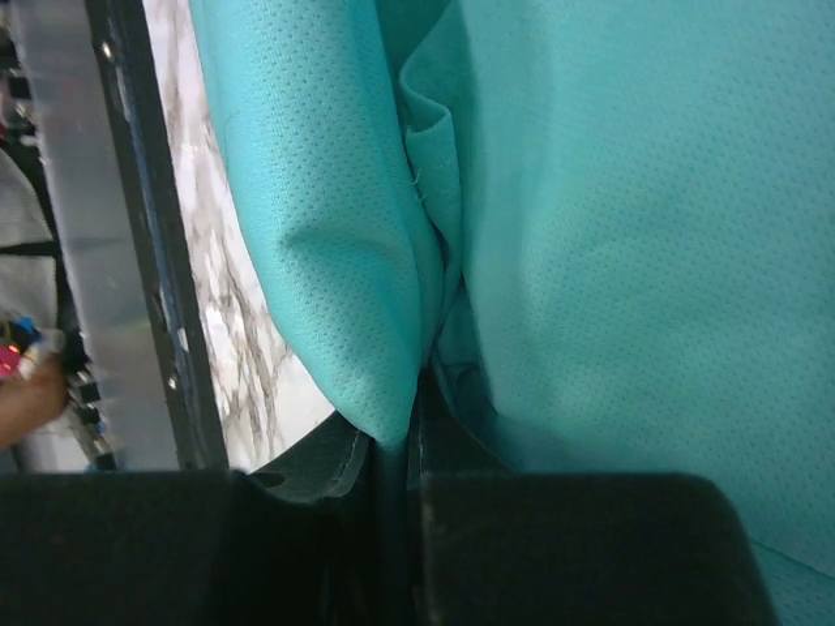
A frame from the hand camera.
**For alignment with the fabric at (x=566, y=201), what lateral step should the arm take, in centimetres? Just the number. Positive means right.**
+3.4

